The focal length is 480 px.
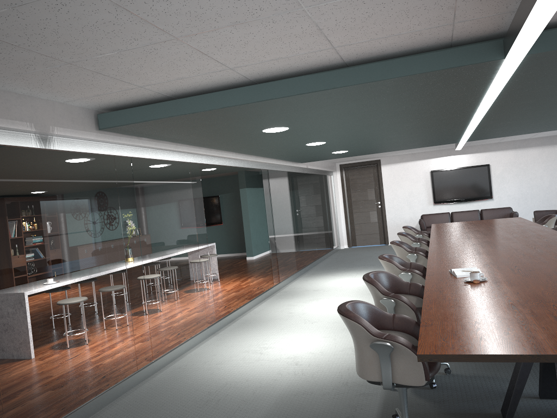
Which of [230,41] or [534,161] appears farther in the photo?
[534,161]

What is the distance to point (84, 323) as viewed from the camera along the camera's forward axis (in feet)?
11.3

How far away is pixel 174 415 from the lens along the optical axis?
326 centimetres

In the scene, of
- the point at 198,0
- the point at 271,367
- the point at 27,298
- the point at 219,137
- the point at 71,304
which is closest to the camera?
the point at 198,0

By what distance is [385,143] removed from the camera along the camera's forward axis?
6.91m

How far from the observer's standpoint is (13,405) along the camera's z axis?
2.83 meters

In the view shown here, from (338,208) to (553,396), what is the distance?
30.9 ft

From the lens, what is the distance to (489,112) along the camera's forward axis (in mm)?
4877

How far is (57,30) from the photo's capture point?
208 centimetres

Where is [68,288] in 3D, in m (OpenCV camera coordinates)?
(-1.45, 0.55, 3.33)

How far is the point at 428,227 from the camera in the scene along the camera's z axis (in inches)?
431

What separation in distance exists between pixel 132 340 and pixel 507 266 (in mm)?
2983

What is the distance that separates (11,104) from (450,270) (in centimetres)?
317

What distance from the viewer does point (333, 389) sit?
3.42 meters

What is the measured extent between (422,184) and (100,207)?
938 centimetres

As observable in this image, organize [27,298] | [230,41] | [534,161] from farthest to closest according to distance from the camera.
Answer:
[534,161] > [27,298] > [230,41]

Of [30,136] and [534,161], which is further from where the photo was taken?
[534,161]

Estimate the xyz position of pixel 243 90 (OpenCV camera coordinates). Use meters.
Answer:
(-0.24, -0.79, 3.23)

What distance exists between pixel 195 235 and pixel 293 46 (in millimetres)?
2923

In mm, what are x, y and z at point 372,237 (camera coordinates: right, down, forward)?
(2387, 722, 12201)

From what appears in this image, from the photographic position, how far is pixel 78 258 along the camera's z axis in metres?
3.45

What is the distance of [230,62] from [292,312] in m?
3.76

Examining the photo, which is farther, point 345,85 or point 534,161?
point 534,161
